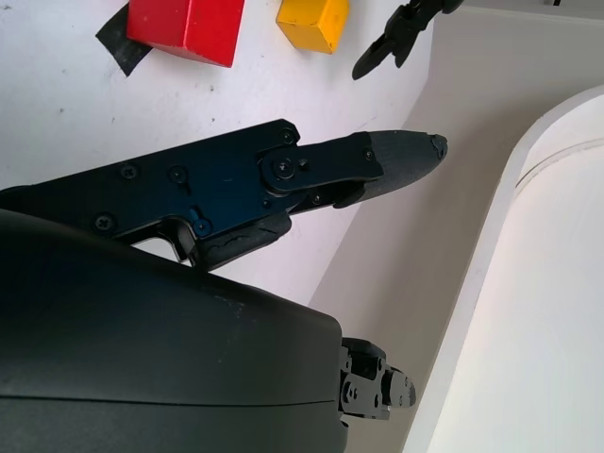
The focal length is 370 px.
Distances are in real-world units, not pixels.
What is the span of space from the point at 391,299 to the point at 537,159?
0.504 metres

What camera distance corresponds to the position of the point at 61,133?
20.5cm

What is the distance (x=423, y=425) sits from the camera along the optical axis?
0.551m

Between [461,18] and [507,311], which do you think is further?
[461,18]

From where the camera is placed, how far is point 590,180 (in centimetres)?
85.3

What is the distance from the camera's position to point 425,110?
0.903 m

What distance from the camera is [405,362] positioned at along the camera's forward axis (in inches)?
26.51

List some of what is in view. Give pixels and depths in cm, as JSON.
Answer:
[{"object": "pale wall", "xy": [528, 237], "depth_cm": 80.4}]

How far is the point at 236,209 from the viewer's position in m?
0.085

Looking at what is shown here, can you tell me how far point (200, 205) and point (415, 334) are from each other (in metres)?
0.689

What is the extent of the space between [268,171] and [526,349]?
2.557 feet

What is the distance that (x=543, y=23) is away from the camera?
1048 millimetres

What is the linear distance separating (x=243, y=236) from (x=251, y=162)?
0.018 m

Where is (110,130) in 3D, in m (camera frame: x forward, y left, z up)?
(0.230, 0.124, 0.061)

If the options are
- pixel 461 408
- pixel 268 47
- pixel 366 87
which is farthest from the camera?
pixel 461 408

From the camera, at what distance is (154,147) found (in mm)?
262

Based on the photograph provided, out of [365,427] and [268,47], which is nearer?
[268,47]

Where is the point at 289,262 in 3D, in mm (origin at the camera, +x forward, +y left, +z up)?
(530, 30, -50)
